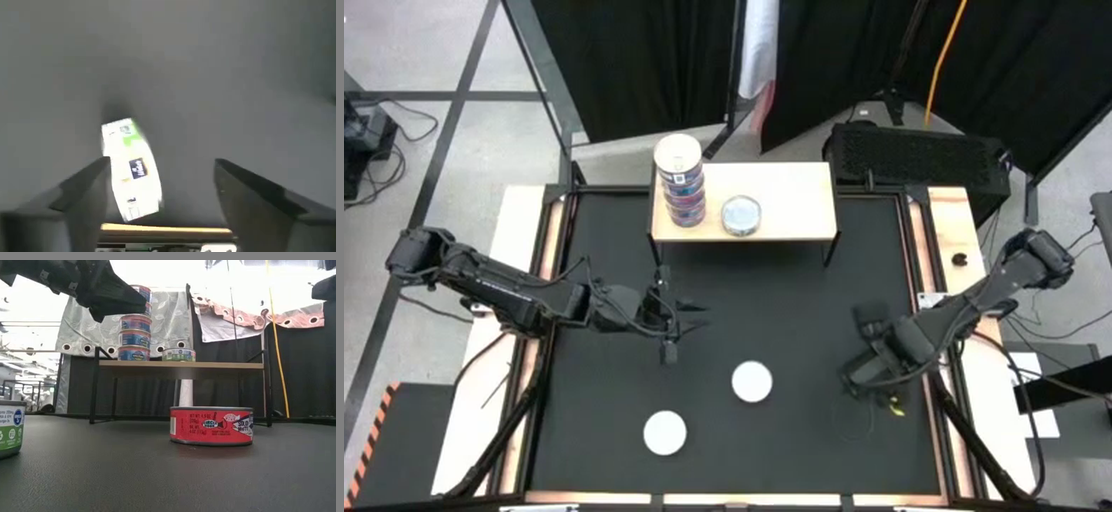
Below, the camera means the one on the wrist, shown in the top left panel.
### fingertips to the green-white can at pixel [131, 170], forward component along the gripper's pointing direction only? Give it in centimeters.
3.5 cm

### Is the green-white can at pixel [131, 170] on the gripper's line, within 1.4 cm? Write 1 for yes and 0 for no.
0

